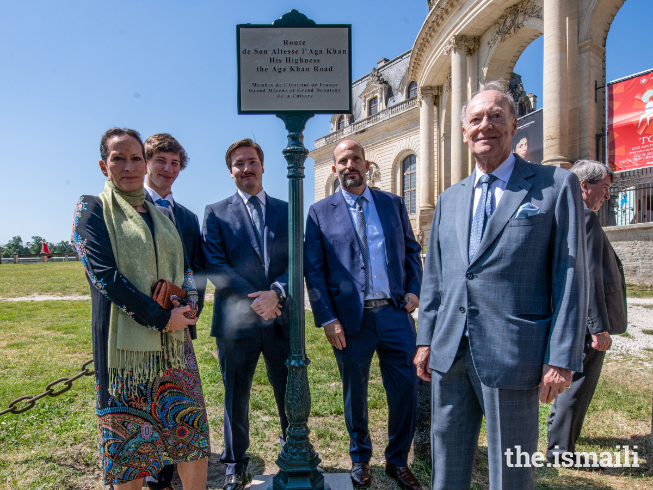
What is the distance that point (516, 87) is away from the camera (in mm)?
27866

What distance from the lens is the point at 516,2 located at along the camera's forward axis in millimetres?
16802

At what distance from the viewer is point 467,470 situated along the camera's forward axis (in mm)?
2178

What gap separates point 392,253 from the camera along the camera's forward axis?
3174 mm

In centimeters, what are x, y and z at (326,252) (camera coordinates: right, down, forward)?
(0, 6, 323)

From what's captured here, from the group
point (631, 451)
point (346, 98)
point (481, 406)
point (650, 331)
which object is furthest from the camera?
point (650, 331)

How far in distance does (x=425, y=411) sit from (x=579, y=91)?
14.7 meters

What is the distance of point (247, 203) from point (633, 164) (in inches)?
543

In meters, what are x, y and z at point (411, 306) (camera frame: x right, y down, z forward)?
(0.66, 0.48, 3.14)

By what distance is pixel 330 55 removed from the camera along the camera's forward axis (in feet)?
8.63

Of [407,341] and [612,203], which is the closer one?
[407,341]

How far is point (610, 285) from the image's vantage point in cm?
317

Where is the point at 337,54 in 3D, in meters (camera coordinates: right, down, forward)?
(0.07, -1.25, 2.63)

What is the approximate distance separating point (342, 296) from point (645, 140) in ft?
44.3

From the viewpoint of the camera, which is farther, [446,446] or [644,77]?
[644,77]

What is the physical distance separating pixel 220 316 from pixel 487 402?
1874 mm

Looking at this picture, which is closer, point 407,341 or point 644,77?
point 407,341

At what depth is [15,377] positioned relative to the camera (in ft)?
18.0

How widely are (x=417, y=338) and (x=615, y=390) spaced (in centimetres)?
359

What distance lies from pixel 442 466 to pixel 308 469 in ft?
2.83

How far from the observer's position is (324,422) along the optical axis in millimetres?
3920

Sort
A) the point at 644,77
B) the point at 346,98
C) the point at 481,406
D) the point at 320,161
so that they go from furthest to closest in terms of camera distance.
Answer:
1. the point at 320,161
2. the point at 644,77
3. the point at 346,98
4. the point at 481,406

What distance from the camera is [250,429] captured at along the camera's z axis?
382 centimetres
